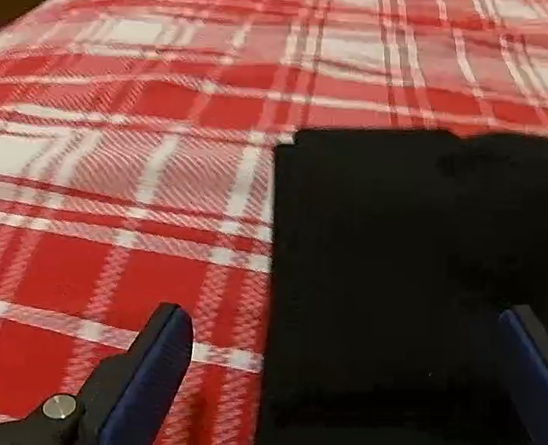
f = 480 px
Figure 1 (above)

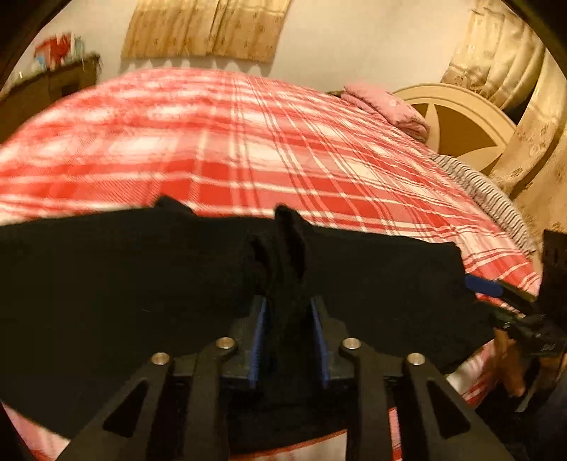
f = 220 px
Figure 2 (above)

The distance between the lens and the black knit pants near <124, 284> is 98 mm.
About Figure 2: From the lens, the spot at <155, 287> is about 104 mm away.
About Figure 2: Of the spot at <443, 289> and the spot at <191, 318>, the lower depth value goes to the spot at <191, 318>.
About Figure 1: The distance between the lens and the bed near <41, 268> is 164 mm.
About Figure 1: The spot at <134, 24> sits 333 mm from the camera.
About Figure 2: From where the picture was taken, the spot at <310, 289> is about 134 mm away.
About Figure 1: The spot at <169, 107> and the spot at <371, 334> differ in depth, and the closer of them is the spot at <371, 334>.
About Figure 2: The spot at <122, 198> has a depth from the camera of 149 mm.
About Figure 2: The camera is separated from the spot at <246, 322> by 89 mm.
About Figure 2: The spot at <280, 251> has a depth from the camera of 141 mm.
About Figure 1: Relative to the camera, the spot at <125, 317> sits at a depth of 153 mm.
